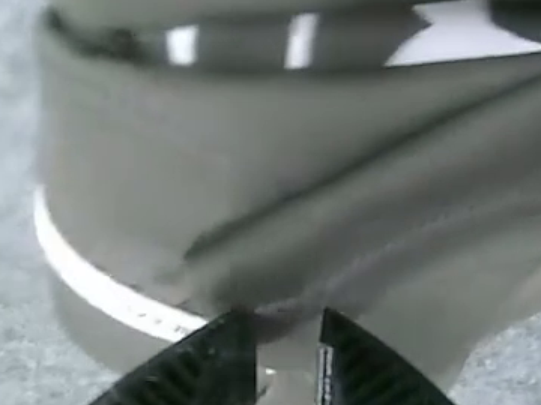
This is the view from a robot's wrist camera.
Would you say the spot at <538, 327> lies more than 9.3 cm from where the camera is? yes
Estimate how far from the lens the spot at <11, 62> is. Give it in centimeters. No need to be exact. Estimated at 15 cm.
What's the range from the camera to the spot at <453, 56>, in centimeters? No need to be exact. Somewhere near 12 cm.
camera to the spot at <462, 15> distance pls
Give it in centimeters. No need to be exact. Somewhere near 12 cm.
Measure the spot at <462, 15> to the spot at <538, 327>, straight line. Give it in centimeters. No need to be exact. About 9 cm apart.
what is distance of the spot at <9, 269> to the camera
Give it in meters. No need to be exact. About 0.18 m.
